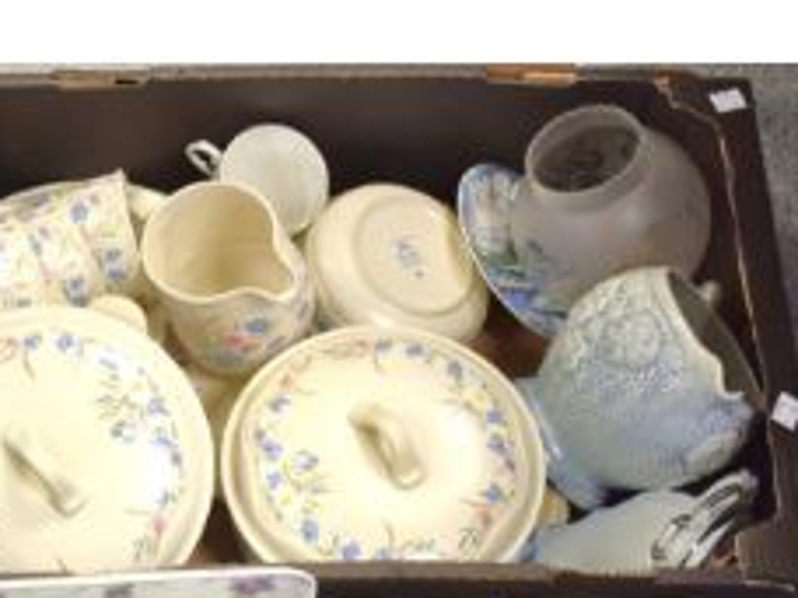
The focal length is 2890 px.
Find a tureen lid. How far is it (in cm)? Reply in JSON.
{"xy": [383, 452], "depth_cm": 190.1}
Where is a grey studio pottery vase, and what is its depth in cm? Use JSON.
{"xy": [642, 389], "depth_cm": 189.6}
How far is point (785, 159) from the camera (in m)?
2.298
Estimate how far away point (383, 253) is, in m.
2.026
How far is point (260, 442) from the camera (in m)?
1.922
